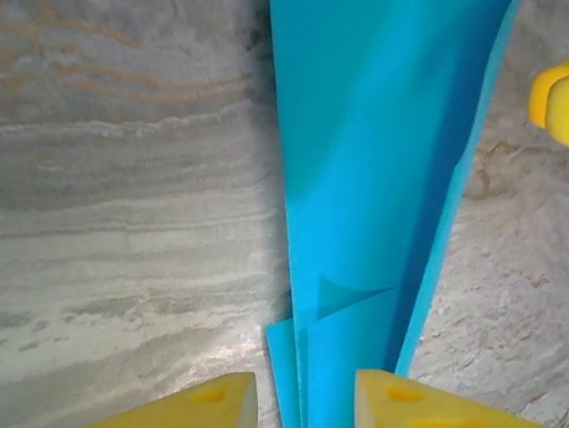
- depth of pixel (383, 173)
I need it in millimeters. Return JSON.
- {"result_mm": 124}
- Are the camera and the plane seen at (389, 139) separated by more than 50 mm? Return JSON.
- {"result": true}
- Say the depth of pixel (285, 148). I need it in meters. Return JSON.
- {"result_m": 0.120}
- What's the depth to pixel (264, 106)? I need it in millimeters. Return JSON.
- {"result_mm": 118}
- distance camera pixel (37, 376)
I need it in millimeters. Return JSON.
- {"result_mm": 95}
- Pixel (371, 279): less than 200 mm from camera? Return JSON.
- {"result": true}
